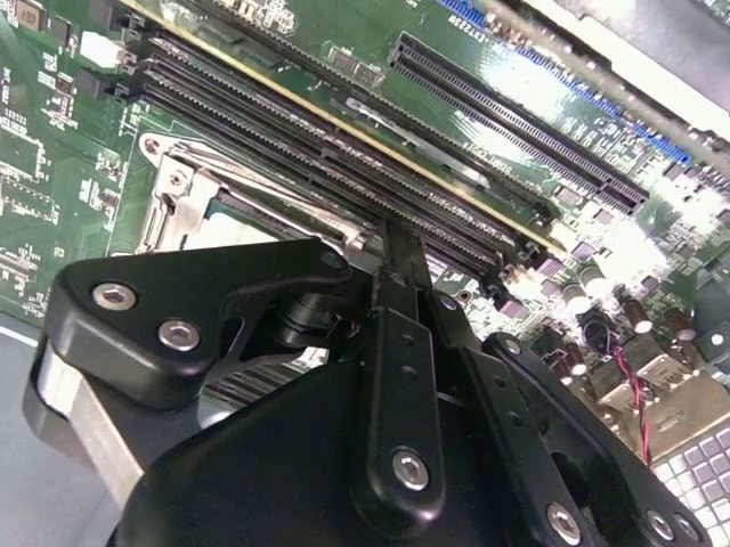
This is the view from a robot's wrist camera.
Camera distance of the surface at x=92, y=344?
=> Approx. 0.066 m
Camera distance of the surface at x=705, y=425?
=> Approx. 0.155 m
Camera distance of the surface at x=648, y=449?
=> Approx. 0.152 m
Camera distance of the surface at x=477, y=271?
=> Approx. 0.167 m
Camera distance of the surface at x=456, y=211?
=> Approx. 0.159 m
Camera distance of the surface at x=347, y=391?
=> Approx. 0.081 m
